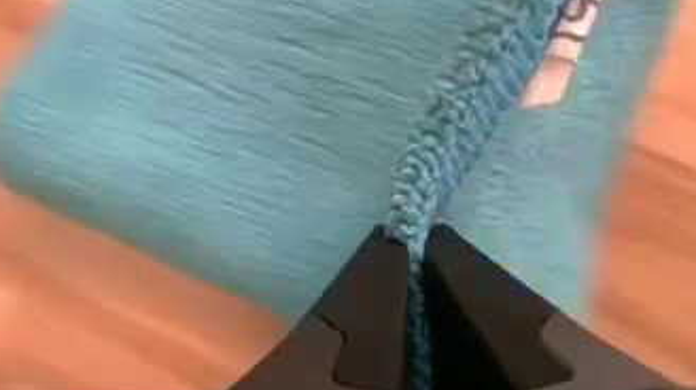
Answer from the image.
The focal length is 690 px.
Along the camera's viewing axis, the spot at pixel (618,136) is 20.6 centimeters out.
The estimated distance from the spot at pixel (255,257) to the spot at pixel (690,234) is 13.1 centimeters.
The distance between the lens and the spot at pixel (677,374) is 20.2 centimeters.
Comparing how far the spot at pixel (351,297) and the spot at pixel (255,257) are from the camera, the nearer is the spot at pixel (351,297).
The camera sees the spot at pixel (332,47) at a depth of 21.6 centimeters.
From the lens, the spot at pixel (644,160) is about 20.5 centimeters away.
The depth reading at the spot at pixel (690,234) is 20.3 centimeters.
